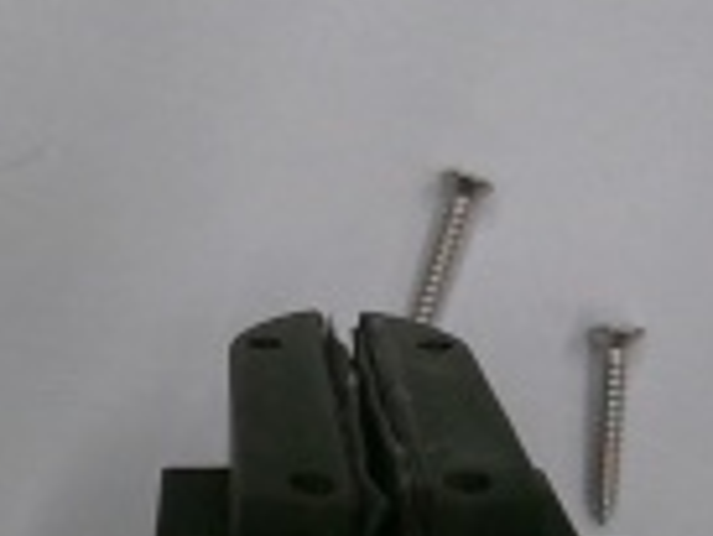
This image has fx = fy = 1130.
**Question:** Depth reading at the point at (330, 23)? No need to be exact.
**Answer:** ~6 in

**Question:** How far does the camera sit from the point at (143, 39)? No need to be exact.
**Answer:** ~6 in

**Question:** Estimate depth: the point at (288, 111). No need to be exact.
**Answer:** ~6 in

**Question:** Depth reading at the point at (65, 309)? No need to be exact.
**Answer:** ~6 in

